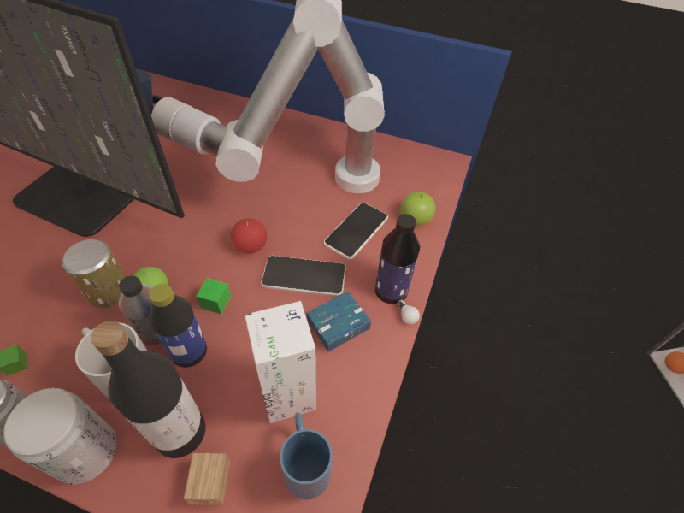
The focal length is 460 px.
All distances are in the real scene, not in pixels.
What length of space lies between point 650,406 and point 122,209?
6.150 ft

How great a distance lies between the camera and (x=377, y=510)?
1444mm

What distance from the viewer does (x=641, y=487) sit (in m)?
1.516

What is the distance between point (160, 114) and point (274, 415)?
57.2 centimetres

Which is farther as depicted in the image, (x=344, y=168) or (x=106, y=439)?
(x=344, y=168)

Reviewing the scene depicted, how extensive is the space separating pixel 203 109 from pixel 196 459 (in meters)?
0.886

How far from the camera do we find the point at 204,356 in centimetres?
76.4

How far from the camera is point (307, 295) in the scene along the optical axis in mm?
847

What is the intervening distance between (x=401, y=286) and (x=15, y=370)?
2.102 feet

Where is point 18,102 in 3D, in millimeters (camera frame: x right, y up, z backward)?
(-570, 272, -806)

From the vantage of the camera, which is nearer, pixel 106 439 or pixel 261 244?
pixel 106 439

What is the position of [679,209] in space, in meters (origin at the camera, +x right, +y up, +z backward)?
(1.729, 0.239, -2.346)

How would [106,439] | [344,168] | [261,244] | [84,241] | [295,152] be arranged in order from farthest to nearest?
[295,152]
[344,168]
[261,244]
[84,241]
[106,439]

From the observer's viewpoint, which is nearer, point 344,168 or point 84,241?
point 84,241

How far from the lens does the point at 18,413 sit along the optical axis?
558 millimetres

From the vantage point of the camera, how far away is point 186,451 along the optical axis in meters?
0.658

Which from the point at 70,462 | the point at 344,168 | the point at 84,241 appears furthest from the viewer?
the point at 344,168

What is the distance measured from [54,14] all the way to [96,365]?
19.57 inches

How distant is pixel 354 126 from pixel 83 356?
1.986 ft

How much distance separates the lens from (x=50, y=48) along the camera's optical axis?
2.166 feet

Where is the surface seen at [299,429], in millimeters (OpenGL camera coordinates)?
(-57, -233, -615)

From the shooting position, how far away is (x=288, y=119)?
118.0cm

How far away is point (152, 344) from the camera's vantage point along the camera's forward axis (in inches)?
30.44
